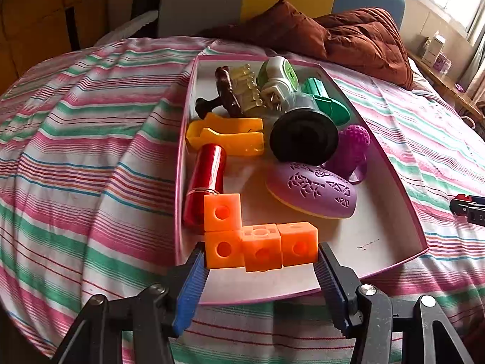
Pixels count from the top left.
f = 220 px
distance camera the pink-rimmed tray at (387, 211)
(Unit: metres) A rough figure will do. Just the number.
0.19
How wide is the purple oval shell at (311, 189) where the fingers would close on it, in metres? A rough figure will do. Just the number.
0.04
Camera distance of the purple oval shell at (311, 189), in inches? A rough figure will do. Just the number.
6
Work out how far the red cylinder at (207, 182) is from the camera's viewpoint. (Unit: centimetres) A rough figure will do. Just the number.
15
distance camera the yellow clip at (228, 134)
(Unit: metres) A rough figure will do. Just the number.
0.17
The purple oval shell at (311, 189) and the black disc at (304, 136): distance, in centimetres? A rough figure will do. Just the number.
5
